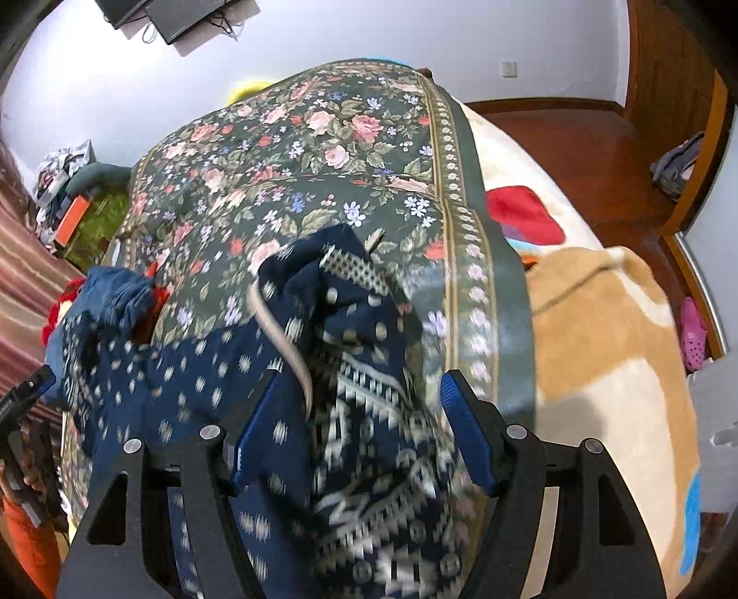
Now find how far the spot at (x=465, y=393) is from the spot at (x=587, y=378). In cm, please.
11.6 centimetres
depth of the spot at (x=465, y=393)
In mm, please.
Its depth is about 91 millimetres.
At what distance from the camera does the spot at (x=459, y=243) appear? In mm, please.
214 millimetres or so.
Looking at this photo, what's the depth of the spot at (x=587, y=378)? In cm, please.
I'd estimate 13.2 centimetres.
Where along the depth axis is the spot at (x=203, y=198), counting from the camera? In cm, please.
The spot at (x=203, y=198) sits about 46.8 centimetres away.
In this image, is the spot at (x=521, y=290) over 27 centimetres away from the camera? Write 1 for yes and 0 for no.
0
